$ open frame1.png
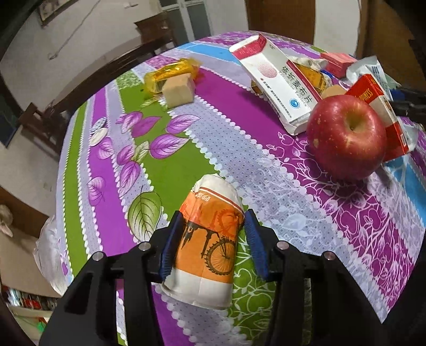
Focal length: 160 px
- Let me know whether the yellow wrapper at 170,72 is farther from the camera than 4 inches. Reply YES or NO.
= YES.
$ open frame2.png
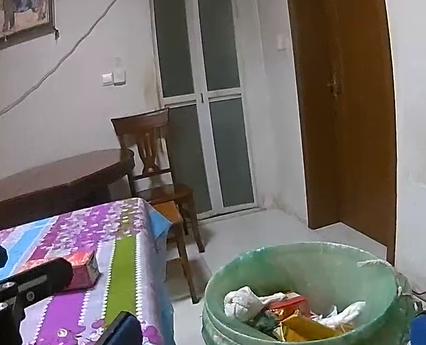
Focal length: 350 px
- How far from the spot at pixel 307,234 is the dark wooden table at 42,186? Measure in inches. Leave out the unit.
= 65.1
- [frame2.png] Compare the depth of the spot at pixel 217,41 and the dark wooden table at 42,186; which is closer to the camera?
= dark wooden table at 42,186
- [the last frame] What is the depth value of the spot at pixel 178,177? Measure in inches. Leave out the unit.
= 106.5
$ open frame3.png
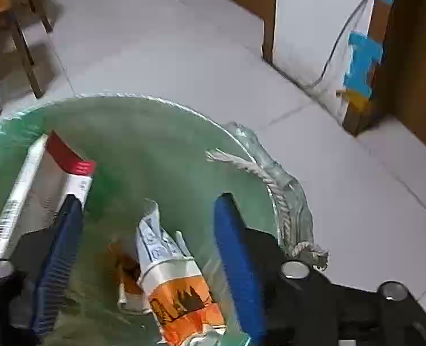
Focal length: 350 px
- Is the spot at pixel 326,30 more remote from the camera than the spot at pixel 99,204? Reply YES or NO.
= YES.
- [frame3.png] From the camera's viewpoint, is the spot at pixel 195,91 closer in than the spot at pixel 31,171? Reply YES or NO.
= NO.
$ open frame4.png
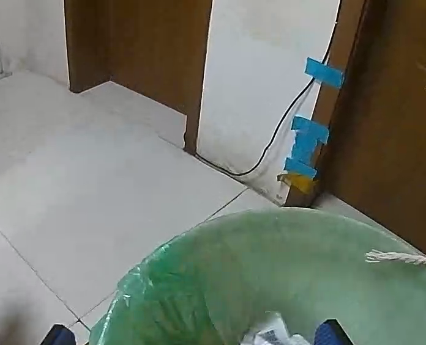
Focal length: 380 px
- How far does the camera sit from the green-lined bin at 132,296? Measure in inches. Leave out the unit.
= 7.6
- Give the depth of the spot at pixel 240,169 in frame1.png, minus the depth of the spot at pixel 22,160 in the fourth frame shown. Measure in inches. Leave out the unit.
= -50.3
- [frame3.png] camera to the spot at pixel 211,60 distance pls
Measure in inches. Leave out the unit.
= 58.1
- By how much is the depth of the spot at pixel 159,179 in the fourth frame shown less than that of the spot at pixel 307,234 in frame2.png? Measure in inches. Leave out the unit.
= 31.3
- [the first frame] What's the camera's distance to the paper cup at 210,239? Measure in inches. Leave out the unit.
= 3.6
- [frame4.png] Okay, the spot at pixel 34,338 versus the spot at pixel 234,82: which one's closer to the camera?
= spot at pixel 34,338
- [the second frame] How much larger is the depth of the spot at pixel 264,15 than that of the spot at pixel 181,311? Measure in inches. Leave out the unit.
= 32.8
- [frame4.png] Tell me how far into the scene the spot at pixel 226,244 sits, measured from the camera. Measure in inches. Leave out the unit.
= 10.0
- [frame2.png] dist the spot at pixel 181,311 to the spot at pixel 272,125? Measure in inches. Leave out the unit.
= 64.0
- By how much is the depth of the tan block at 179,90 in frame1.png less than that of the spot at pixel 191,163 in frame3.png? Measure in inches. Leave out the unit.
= 2.6
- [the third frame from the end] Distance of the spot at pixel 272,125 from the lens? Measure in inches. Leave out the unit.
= 105.0
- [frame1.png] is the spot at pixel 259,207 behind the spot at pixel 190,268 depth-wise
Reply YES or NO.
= YES.
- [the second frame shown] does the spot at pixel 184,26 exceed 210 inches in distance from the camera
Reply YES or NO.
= NO.
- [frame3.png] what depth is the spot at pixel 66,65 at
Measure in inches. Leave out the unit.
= 58.2
